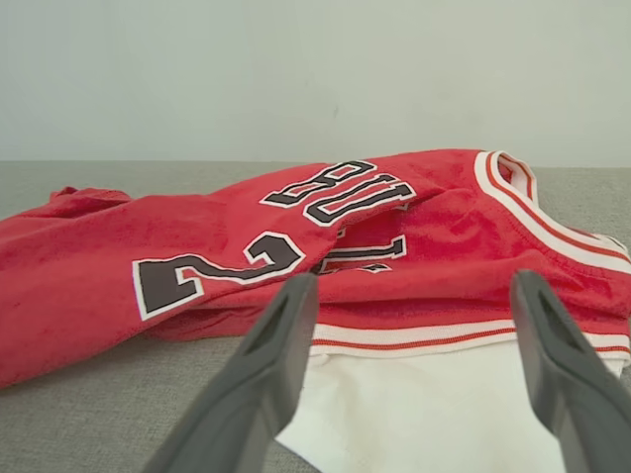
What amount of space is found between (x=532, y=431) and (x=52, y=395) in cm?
23.0

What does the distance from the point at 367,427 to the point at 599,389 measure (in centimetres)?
15.6

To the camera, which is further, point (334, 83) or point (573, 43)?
point (334, 83)

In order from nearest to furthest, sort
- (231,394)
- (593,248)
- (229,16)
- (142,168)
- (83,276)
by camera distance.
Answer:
(231,394)
(593,248)
(83,276)
(142,168)
(229,16)

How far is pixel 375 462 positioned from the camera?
19.7 centimetres

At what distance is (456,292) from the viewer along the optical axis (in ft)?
0.796

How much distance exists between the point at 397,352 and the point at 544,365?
0.537ft

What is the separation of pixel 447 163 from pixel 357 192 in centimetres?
7.2

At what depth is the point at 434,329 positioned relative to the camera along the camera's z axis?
0.793 ft

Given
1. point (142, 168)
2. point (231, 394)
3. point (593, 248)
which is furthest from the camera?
point (142, 168)

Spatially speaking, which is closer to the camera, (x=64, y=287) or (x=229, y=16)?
(x=64, y=287)

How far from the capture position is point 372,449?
201mm

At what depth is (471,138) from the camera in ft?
2.068

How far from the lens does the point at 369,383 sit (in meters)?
0.227

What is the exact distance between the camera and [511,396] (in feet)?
0.681

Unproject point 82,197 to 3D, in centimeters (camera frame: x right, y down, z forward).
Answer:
(-14.6, -2.4, 35.4)

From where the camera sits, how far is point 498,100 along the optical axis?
1.965 feet

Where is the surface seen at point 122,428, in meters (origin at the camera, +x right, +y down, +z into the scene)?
(-0.087, 0.088, 0.237)

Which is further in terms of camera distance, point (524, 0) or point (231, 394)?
point (524, 0)

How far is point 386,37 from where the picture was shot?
60.4 cm

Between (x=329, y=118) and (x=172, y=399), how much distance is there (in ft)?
1.625

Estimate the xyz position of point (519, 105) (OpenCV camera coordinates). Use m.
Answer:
(0.260, -0.172, 0.595)

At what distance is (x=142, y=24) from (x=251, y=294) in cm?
54.4
